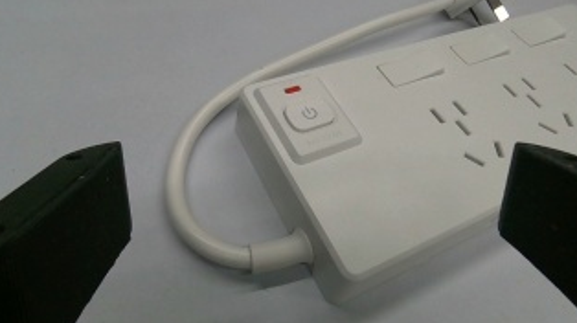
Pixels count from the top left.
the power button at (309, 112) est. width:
0.7in
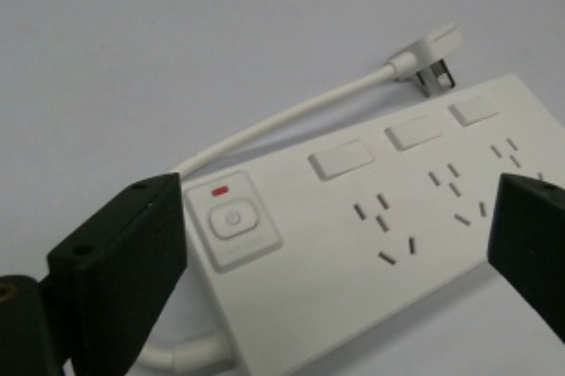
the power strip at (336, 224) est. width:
3.3in
